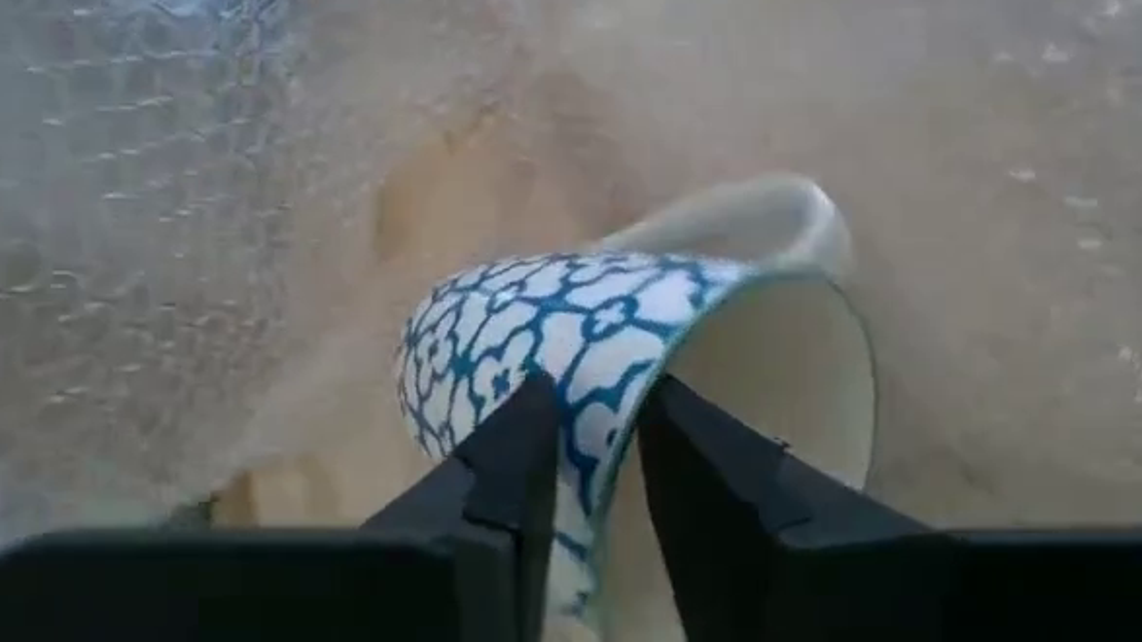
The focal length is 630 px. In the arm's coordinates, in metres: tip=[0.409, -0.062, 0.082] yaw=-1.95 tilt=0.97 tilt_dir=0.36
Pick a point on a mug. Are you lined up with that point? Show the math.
Mug: at (598, 362)
Where the gripper would land if lowered vertically: (789, 433)
Offset right in the picture ≈ 0.012 m (as if seen from straight overhead; perspective puts the point's pixel left of the landing spot)
Offset up in the picture ≈ 0.004 m
Picture right, in the arm's axes = (cos(yaw), sin(yaw)) = (cos(-1.95), sin(-1.95)) = (-0.370, -0.929)
Picture up, in the arm's axes = (-sin(yaw), cos(yaw)) = (0.929, -0.370)
Move = offset right × picture right + offset up × picture up = 0.012 × (-0.370, -0.929) + 0.004 × (0.929, -0.370) = (-0.001, -0.013) m
Target = tip + move = (0.409, -0.062) + (-0.001, -0.013) = (0.408, -0.075) m
Length of the move = √((-0.001)² + (-0.013)²) = 0.013 m
Lined up (within 0.02 m)? 0.013 < 0.02, so yes
